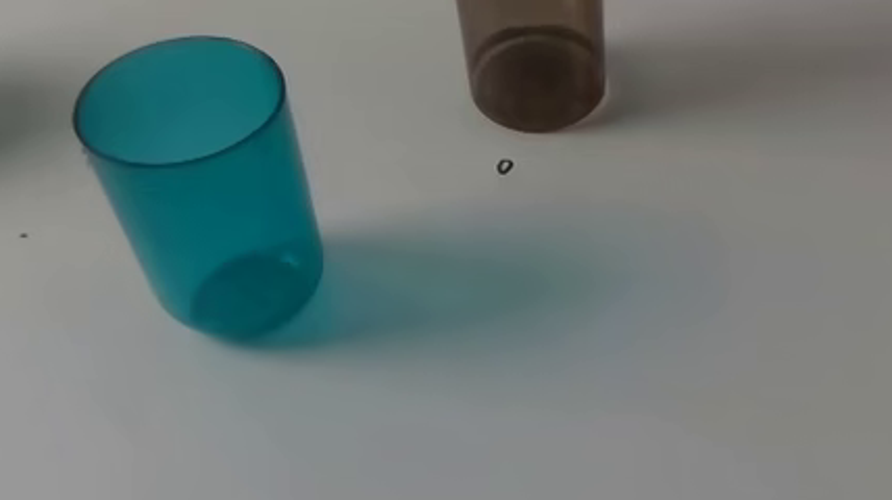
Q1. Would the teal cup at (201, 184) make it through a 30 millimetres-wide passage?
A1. no

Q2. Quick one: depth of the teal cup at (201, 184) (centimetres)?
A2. 42.1 centimetres

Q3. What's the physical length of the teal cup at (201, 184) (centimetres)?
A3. 11.1 centimetres

